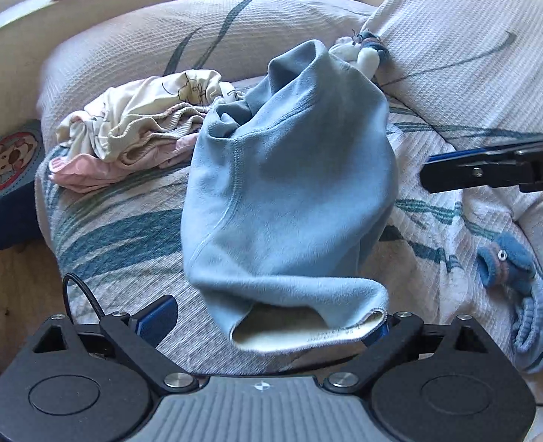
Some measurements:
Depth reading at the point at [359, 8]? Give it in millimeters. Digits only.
576
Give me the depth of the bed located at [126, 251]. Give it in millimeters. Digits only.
210
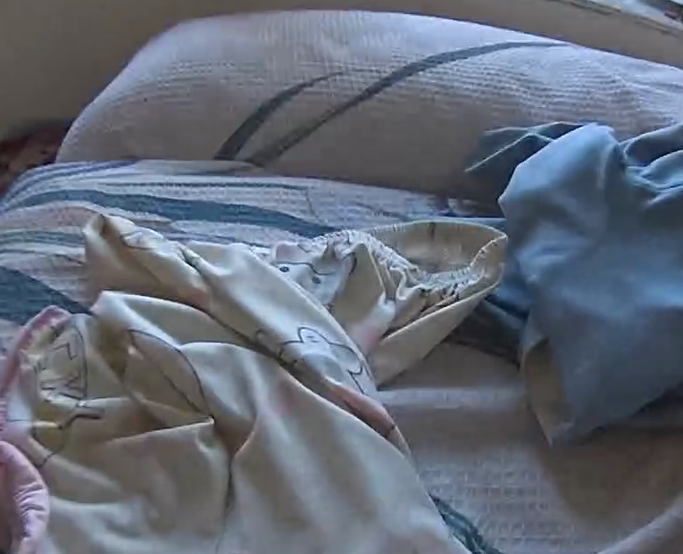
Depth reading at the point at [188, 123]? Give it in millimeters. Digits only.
593
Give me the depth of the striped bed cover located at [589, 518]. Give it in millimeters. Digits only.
328
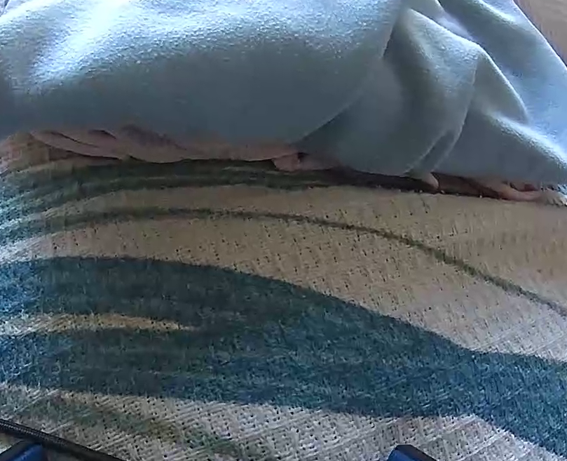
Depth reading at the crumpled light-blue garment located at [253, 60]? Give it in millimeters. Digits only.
141
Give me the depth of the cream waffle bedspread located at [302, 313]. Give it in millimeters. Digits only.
159
